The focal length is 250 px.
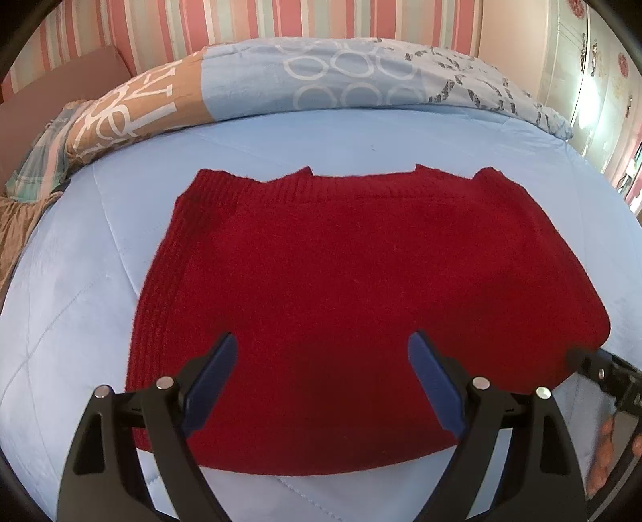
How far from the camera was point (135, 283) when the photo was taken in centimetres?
20.8

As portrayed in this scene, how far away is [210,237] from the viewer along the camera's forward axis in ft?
0.659

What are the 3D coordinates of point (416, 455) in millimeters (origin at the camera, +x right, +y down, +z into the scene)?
(55, 110, 102)

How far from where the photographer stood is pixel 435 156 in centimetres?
32.5

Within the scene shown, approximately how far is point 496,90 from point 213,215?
758 millimetres

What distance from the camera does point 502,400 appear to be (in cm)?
5.5

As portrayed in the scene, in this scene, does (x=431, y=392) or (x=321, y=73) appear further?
(x=321, y=73)

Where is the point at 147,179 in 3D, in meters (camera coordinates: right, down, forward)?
(-0.307, -0.149, 0.339)

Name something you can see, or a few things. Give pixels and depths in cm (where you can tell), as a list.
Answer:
- light blue bed [88,281]
- striped pink wall [280,20]
- red knitted sweater [361,289]: 16.7 cm

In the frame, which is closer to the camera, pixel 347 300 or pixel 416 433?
pixel 416 433

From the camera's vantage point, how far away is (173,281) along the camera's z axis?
168 millimetres

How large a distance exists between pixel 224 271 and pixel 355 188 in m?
0.145

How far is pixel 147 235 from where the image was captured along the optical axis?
251 mm

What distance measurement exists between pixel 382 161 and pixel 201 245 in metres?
0.255

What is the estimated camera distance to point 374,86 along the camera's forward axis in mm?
419

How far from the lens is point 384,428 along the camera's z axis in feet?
0.367

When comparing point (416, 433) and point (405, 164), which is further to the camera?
point (405, 164)

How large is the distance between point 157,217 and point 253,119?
0.309 metres
